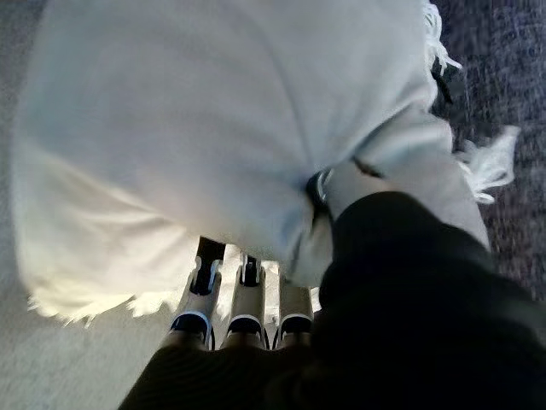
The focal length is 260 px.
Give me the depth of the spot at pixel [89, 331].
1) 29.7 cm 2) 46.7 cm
1)
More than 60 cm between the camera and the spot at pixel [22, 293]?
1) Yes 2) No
2)
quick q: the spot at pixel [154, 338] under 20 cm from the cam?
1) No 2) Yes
1)
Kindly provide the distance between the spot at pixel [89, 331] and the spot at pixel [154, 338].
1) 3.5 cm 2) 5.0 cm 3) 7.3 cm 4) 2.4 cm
3)
